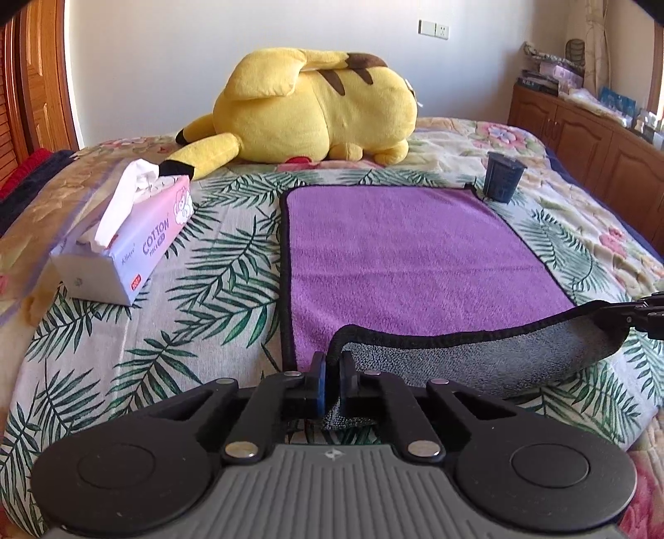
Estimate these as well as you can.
How far is it from the yellow plush toy @ (316, 108) over to the spot at pixel (428, 62) in cm? Roughly is fine.
124

Range to the grey underside @ (477, 361) in cm? Roughly is fine.
17

is the yellow plush toy @ (316, 108) nearer to camera compared to the purple towel @ (407, 257)
no

What is the distance between the camera and the dark blue cup @ (504, 176) in cm? Roughly is fine.
38

what depth is the spot at pixel (260, 187) at
In cm, please. Roughly is fine.
39

Which lies at the greater depth: the spot at pixel (475, 369) or the tissue box @ (129, 241)?
tissue box @ (129, 241)

